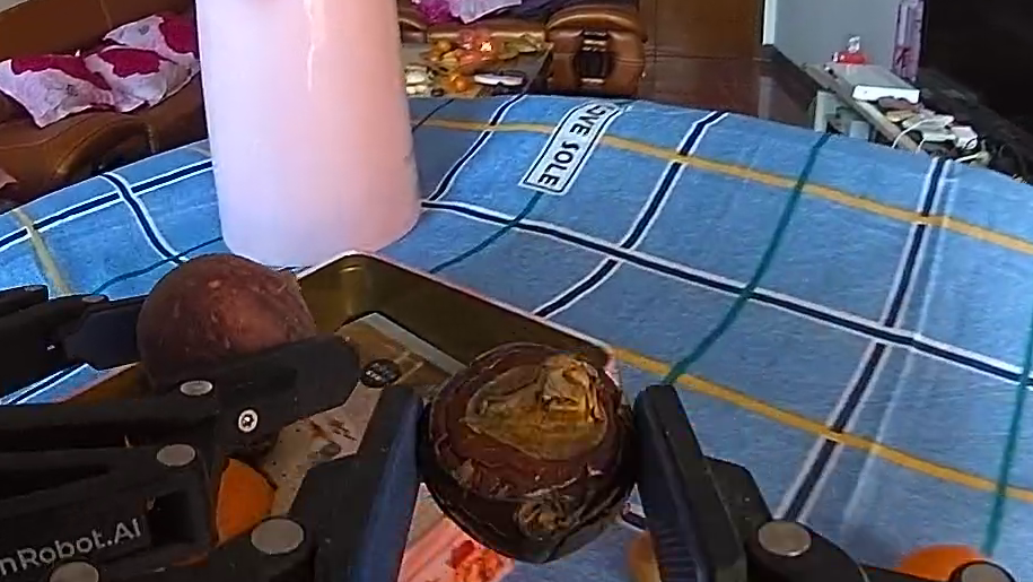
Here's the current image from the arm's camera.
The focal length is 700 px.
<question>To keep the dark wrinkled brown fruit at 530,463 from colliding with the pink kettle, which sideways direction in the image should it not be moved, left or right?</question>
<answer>left</answer>
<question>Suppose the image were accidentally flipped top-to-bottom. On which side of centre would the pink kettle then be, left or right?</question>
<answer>left</answer>
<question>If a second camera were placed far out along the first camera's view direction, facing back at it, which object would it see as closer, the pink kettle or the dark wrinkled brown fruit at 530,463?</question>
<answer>the pink kettle</answer>
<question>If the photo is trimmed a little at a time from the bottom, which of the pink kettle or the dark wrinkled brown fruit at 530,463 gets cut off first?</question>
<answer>the dark wrinkled brown fruit</answer>
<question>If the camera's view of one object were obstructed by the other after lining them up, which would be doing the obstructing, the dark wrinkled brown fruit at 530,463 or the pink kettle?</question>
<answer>the dark wrinkled brown fruit</answer>
